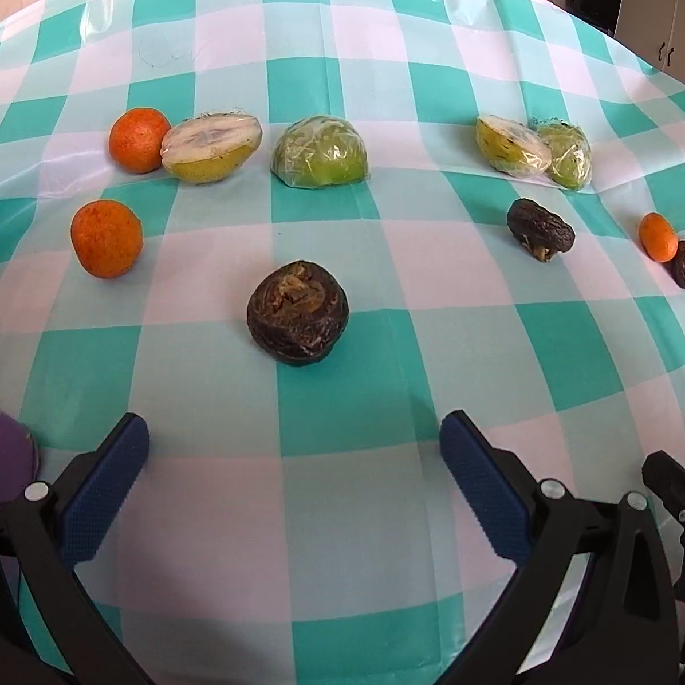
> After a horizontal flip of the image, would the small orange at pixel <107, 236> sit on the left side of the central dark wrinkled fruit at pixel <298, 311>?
no
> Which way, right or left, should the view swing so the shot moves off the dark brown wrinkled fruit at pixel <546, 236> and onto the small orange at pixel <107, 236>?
left
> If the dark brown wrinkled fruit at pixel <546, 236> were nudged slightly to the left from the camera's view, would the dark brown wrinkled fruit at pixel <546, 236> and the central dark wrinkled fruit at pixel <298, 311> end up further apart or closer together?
closer together
